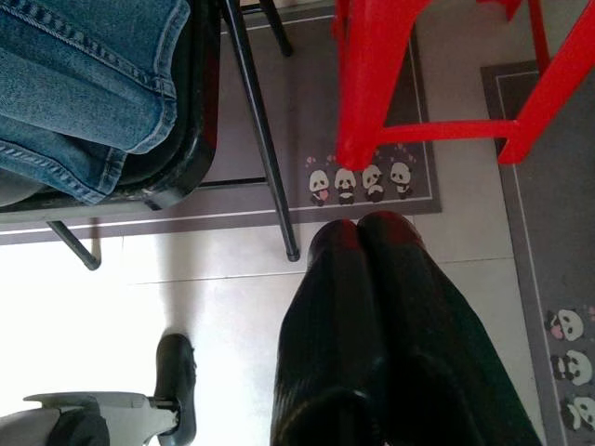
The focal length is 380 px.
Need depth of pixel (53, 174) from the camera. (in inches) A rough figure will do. Depth: 10 inches.
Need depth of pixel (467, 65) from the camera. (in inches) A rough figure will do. Depth: 27 inches.
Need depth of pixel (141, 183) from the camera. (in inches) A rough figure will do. Depth: 12 inches.
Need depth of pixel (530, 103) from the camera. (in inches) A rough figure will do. Depth: 20 inches.
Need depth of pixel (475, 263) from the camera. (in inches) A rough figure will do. Depth: 25 inches.
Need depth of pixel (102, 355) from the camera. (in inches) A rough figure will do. Depth: 27 inches.
